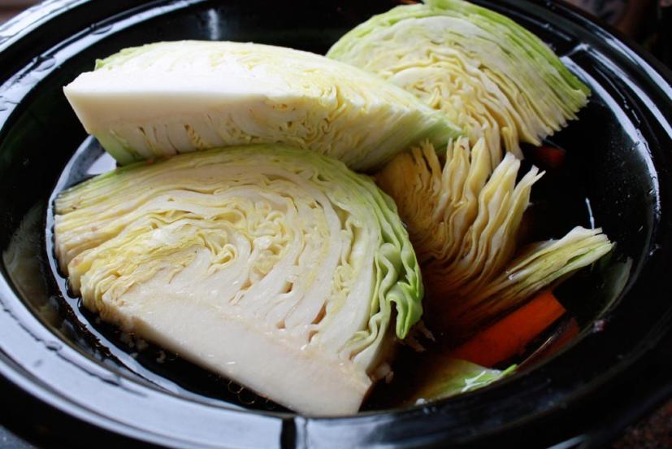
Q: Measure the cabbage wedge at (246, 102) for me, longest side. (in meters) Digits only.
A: 0.148
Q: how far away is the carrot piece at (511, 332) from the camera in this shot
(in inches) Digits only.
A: 14.6
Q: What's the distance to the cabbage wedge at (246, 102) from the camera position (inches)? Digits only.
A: 14.7
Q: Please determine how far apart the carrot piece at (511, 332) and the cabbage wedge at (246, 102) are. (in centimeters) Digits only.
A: 12.4
